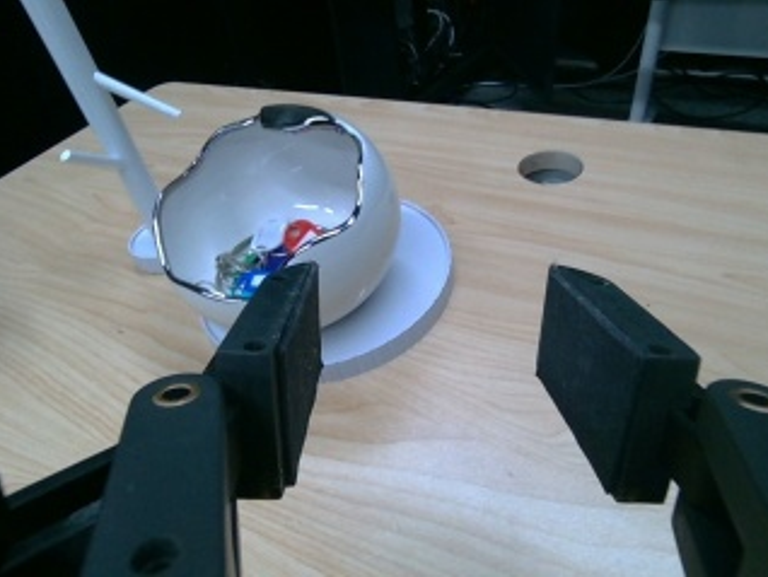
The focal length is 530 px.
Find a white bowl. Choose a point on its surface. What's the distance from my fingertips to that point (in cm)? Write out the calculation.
Where the fingertips would meet: pixel (429, 317), depth ≈ 11.2 cm
White bowl: pixel (288, 170), depth ≈ 33.4 cm
Forward = object depth − fingertip depth = 33.4 − 11.2 = 22.2 cm
Right of the fingertips ≈ -7.2 cm
Down from the fingertips ≈ -8.1 cm
Straight-line distance = √(forward² + right² + down²) = √(22.2² + (-7.2)² + (-8.1)²) = 24.7 cm
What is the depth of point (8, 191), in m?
0.54
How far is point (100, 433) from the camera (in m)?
0.30
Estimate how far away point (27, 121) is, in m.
1.03
